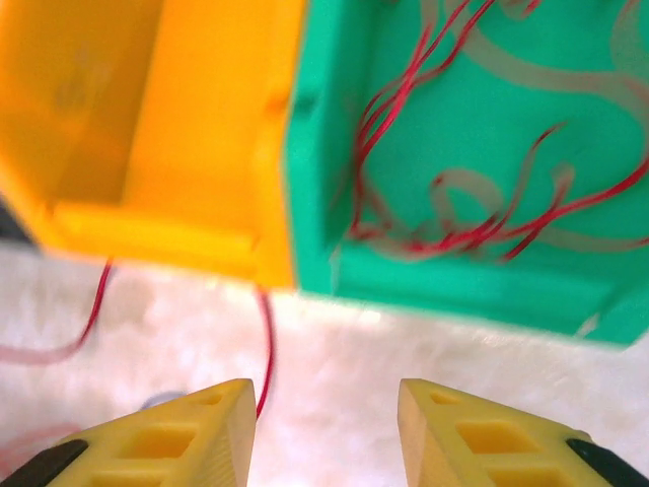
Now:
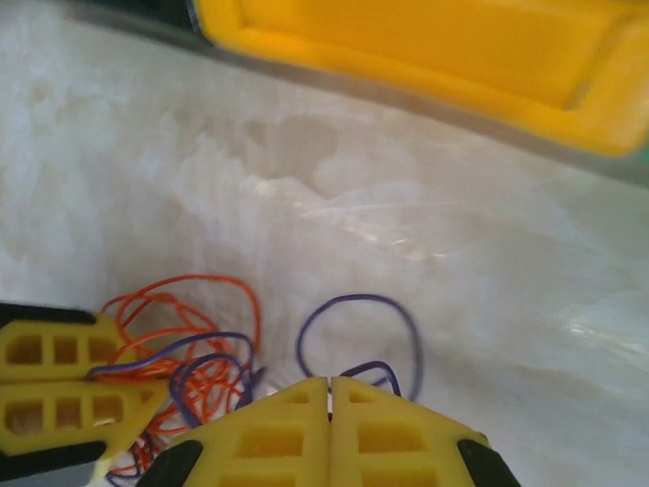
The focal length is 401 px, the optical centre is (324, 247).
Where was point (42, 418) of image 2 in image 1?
out of view
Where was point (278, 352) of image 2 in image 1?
hidden
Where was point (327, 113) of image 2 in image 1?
[143, 276]
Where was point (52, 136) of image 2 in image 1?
out of view
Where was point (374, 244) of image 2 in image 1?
[189, 359]
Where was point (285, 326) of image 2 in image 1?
hidden
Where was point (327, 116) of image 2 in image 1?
[143, 278]
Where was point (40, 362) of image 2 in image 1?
out of view
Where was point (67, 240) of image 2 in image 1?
out of view
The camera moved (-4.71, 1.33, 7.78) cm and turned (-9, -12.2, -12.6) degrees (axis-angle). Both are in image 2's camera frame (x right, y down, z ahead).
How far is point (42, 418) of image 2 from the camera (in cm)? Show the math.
Match in image 1: out of view, so can't triangulate
Estimated depth ≈ 11.5 cm
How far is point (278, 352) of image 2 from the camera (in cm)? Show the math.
Match in image 1: hidden, so can't triangulate
Estimated depth ≈ 14.7 cm
